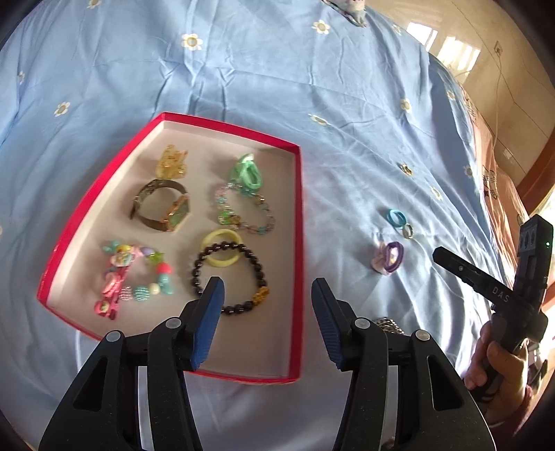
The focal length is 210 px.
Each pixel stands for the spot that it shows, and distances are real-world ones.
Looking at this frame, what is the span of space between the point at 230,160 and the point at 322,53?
406 mm

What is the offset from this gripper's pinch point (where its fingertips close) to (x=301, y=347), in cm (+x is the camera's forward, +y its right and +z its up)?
(0.3, 2.5, -5.0)

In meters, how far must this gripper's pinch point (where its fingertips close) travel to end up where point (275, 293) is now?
0.055

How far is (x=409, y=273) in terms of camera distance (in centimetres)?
23.1

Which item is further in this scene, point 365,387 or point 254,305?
point 254,305

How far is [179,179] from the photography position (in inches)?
8.87

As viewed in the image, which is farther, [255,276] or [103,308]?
[255,276]

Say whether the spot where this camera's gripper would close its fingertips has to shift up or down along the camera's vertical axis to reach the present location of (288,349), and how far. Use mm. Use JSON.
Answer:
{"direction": "down", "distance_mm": 62}

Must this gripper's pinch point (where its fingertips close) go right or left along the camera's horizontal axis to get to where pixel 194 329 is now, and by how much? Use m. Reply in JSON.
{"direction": "left", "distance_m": 0.027}

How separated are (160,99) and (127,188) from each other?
24.5cm

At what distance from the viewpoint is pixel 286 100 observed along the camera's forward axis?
399 mm

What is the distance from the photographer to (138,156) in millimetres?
224

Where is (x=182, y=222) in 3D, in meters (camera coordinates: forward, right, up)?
(0.196, -0.082, 0.005)

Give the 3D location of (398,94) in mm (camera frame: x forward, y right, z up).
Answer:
(439, 377, 382)

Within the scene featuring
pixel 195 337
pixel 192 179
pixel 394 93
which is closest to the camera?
pixel 195 337

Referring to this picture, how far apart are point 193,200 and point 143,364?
17.8 centimetres

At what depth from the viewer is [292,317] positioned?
162mm

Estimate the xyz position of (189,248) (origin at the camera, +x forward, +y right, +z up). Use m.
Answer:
(0.183, -0.070, -0.018)

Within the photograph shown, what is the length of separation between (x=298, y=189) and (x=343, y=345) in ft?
0.637

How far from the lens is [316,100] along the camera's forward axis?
1.362 ft

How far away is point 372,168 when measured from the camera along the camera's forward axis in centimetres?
34.2

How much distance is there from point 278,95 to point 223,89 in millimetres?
116

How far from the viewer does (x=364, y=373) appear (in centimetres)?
4.9

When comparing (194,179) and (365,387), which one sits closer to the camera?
(365,387)

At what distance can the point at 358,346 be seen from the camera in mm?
67

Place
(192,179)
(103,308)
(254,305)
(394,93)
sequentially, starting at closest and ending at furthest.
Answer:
(103,308)
(254,305)
(192,179)
(394,93)

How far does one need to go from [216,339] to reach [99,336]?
3.77 inches
